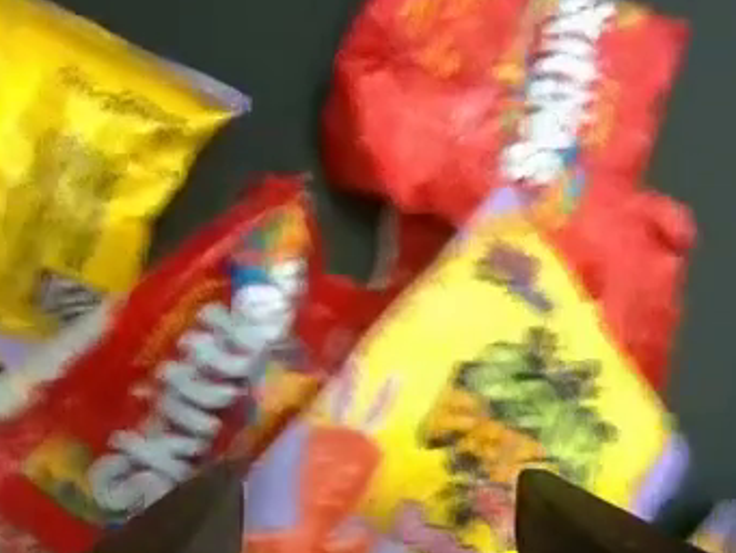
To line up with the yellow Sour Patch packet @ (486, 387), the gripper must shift right.
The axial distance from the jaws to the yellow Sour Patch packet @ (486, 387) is 0.022 meters.
